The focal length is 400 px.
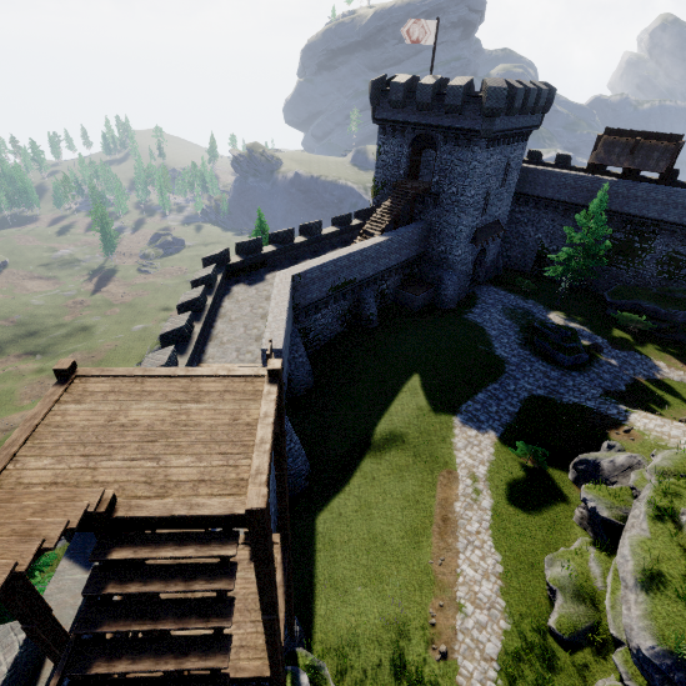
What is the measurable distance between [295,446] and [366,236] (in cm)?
1844

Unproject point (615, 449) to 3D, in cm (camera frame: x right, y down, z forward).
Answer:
(1325, 518, 1959)

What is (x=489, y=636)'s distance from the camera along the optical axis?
14.7 m

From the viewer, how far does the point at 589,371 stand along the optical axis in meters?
28.7

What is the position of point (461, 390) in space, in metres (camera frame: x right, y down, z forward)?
(7.85, 3.16, 26.56)

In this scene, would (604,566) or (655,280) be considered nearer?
(604,566)

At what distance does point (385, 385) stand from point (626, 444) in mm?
13752

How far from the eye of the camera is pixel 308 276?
2607cm

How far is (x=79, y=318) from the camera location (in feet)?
244

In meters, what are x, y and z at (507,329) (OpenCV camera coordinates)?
(13.79, -1.13, 33.69)

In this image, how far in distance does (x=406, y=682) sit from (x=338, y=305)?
2253 cm

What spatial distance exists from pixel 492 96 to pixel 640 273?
23405 millimetres

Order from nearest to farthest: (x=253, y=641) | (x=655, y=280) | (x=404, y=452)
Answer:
(x=253, y=641) < (x=404, y=452) < (x=655, y=280)

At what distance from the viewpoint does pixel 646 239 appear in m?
37.4

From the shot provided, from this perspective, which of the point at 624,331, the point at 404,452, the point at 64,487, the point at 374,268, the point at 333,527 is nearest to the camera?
the point at 64,487

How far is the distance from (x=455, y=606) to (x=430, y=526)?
3.82 metres

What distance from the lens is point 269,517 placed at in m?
5.51

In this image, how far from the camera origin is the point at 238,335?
68.1 ft

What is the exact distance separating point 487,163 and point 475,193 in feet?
7.89

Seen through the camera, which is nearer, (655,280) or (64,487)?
(64,487)

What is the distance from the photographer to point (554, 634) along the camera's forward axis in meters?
14.8

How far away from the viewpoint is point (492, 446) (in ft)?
73.9

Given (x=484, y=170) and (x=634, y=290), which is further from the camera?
(x=634, y=290)
